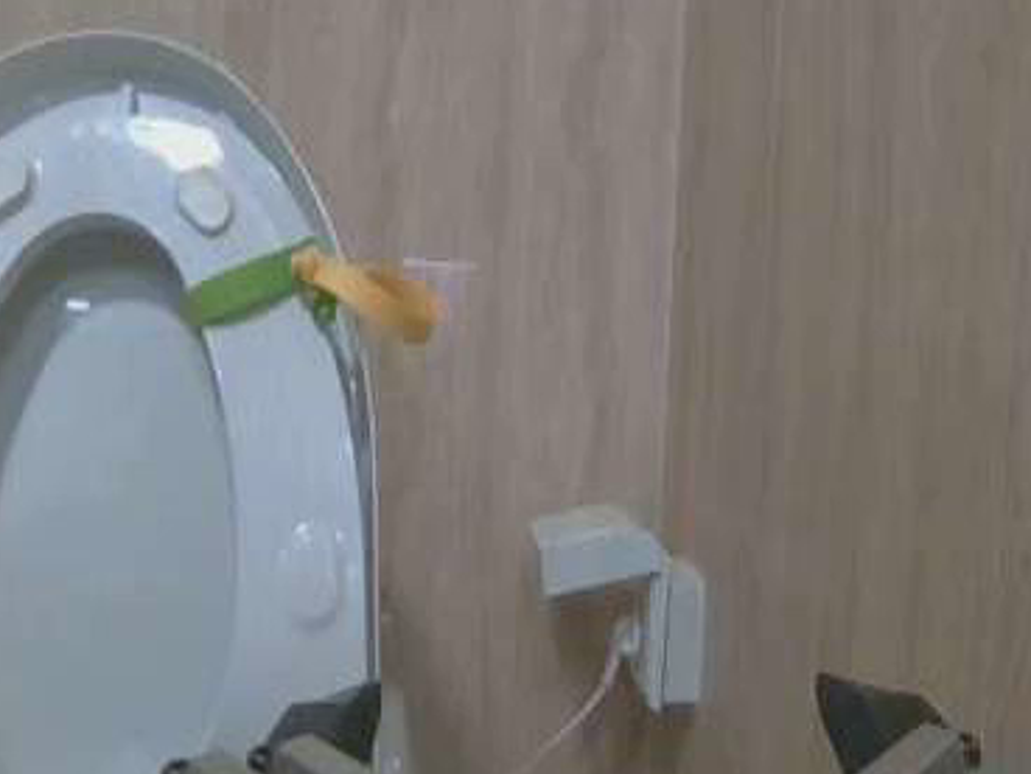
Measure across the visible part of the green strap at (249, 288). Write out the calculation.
Actual size ≈ 7.1 cm
Opposite edges: (189, 311), (294, 271)
Apparent size = √((294 − 189)² + (311 − 271)²) = 112 px
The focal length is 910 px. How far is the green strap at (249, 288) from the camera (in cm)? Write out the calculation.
Distance = focal length × actual size ÷ apparent size = 910 × 7.1 ÷ 112 = 57.7 cm
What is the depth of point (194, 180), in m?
0.621
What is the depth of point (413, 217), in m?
0.925
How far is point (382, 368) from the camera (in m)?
0.918
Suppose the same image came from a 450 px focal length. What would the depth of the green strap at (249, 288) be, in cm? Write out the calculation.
Distance = focal length × actual size ÷ apparent size = 450 × 7.1 ÷ 112 = 28.5 cm
